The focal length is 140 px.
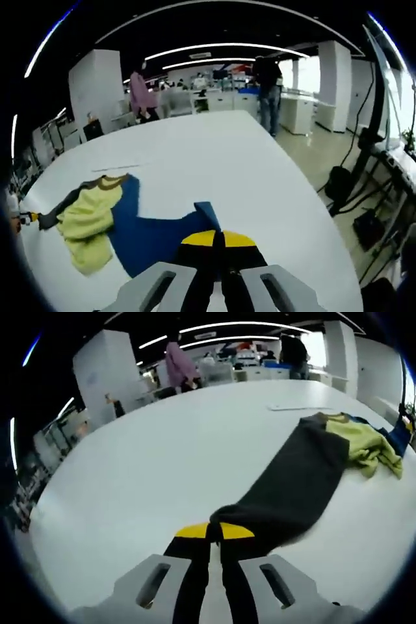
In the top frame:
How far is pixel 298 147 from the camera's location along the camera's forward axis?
1.969 metres

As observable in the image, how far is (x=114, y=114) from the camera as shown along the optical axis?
2.160 m

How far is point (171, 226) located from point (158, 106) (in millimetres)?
2084

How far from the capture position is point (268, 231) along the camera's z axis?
0.192 m

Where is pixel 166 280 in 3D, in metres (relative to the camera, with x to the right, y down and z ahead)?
(-0.024, 0.056, 0.048)

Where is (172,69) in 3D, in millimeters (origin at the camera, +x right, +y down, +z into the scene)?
(-1625, -3760, 4122)

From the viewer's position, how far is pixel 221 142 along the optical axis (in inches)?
17.30

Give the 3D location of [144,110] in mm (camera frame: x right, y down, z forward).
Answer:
(-930, -750, 1523)

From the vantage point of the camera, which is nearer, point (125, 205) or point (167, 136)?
point (125, 205)

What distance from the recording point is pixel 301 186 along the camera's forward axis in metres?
0.256

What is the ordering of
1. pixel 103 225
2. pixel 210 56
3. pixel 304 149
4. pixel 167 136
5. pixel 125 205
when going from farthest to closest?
pixel 210 56 > pixel 304 149 > pixel 167 136 > pixel 125 205 > pixel 103 225

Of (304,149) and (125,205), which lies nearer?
(125,205)

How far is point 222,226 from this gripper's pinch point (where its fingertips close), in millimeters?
93

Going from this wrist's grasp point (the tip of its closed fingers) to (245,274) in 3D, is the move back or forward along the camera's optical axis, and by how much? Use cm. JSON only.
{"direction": "back", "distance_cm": 7.6}

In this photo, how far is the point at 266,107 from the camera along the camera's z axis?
192.1 centimetres

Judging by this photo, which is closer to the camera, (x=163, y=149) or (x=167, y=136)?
(x=163, y=149)

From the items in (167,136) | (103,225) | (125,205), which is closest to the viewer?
(103,225)

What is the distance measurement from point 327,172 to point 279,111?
4.013ft

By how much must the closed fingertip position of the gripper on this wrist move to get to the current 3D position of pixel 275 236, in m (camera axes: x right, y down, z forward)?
(0.083, 0.053, 0.054)

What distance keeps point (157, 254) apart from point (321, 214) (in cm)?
28.7

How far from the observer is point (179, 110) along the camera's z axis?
2.072 metres

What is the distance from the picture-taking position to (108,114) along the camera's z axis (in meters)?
2.125

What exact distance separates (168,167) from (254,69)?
2.204 metres

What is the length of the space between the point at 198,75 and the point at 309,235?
5653 millimetres

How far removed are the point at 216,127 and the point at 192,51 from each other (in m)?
5.392

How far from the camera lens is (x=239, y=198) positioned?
255mm

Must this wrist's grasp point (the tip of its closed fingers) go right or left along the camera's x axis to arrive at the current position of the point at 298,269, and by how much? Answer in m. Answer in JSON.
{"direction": "right", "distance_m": 0.108}
